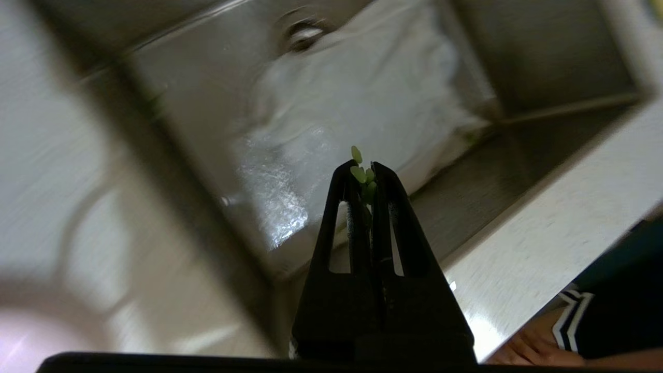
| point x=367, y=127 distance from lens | 52.2 cm |
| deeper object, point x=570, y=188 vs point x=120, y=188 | point x=570, y=188 |
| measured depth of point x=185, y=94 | 46.1 cm |
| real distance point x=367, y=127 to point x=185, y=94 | 26.7 cm |
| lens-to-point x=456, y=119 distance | 56.1 cm |
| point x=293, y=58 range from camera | 49.8 cm |
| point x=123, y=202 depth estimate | 26.1 cm |
